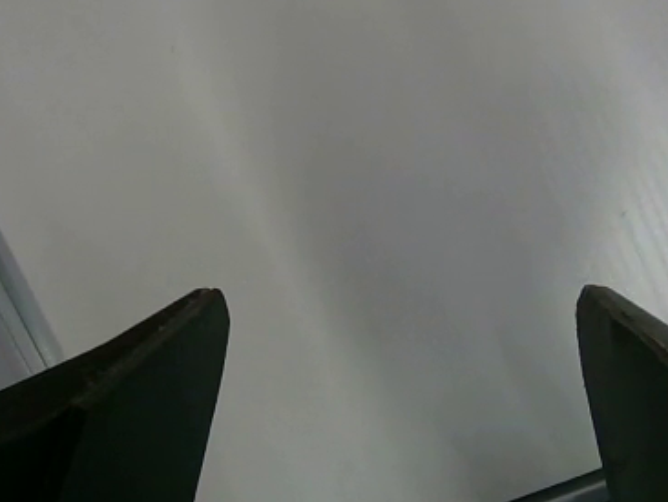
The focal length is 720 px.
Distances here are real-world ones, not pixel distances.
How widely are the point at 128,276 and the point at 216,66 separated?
0.114m

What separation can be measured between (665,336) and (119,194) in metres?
0.299

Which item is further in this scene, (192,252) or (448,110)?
(192,252)

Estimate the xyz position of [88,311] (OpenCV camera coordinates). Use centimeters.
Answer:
(-12.4, 3.0, 37.6)

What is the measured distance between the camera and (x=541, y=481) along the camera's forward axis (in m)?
0.323

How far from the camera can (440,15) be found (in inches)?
11.67

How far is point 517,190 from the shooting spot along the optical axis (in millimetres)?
301

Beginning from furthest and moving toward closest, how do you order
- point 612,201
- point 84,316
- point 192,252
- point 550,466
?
point 84,316
point 192,252
point 550,466
point 612,201

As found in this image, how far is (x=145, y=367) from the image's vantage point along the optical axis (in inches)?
4.23

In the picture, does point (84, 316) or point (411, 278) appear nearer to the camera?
point (411, 278)

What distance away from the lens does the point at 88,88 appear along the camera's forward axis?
1.155 ft

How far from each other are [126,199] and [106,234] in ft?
0.071

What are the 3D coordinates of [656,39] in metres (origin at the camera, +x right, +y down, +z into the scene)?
(0.130, -0.085, 0.273)

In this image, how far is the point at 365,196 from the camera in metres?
0.321

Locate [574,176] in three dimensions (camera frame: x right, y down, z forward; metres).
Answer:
(0.101, -0.032, 0.293)

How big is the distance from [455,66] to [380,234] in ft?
0.266

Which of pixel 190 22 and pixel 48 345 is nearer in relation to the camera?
pixel 190 22

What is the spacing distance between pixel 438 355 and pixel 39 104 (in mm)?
231

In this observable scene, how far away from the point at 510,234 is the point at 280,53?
13.1 centimetres

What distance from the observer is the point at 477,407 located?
0.325 m

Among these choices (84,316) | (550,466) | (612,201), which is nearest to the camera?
(612,201)

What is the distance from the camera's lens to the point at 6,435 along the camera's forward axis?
7.8 cm

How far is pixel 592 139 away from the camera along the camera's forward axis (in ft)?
0.944
